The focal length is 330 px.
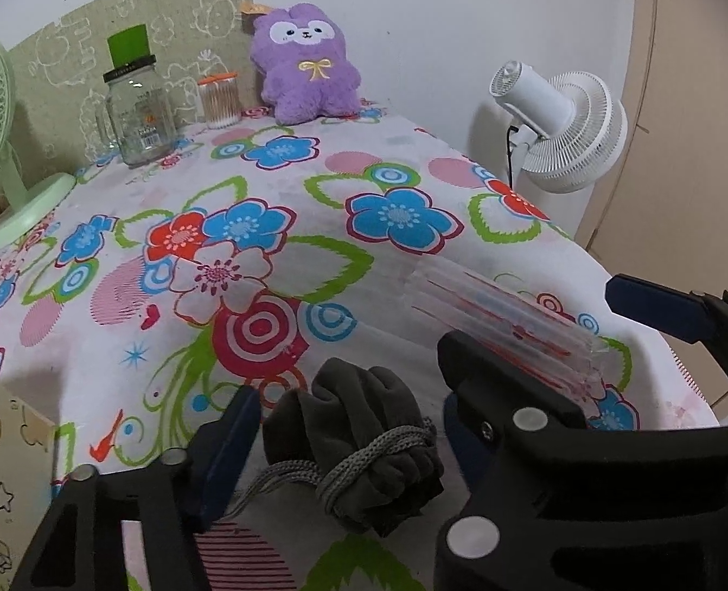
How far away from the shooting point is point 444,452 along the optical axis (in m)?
0.12

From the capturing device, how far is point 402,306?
17.4 centimetres

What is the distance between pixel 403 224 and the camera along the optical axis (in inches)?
8.88

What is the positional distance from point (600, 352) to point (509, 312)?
0.05 m

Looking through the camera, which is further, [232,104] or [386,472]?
[232,104]

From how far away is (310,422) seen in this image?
99 mm

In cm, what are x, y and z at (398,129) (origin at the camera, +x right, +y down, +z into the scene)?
(4.4, -19.9, 36.6)

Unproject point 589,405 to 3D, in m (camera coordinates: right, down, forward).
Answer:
(0.113, 0.053, 0.132)

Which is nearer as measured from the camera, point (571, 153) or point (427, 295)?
point (427, 295)

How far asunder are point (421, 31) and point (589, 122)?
0.35 meters

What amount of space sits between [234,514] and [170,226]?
220 millimetres

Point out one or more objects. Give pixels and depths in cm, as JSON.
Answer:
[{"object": "table", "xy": [76, 359], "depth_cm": 14.4}, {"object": "plush", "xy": [309, 65], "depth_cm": 35.1}, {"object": "grey pouch", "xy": [353, 445], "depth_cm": 9.7}]

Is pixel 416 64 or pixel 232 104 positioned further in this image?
pixel 416 64

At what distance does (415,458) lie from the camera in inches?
3.53

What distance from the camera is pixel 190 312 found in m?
0.17

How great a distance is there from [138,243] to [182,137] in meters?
0.27

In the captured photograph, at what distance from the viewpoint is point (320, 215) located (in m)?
0.23

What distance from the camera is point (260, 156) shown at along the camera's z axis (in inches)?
12.37
